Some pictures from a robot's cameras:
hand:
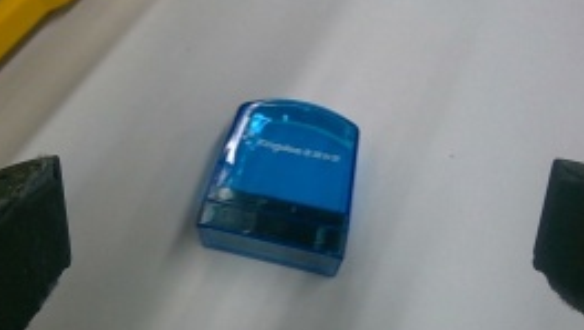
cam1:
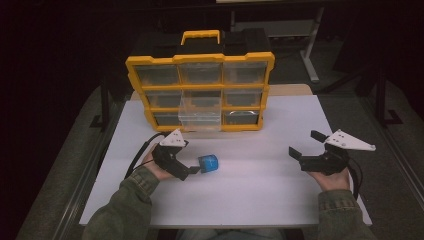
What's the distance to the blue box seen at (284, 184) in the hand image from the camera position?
About 6.7 in from the camera.

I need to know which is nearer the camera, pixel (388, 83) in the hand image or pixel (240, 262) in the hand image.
Pixel (240, 262) in the hand image is nearer.

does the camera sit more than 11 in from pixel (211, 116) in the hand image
No.

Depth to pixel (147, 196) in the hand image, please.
The depth is 7.5 in.

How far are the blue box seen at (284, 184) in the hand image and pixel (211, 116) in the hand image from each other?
They're about 2.3 in apart.

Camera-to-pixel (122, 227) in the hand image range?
About 7.2 in.

